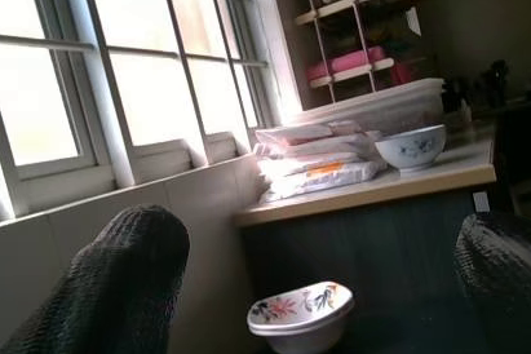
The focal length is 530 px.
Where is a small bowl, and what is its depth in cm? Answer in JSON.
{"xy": [411, 150], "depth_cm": 80.3}
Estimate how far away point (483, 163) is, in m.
0.745
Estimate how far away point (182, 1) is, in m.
1.001
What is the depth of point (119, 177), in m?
0.741
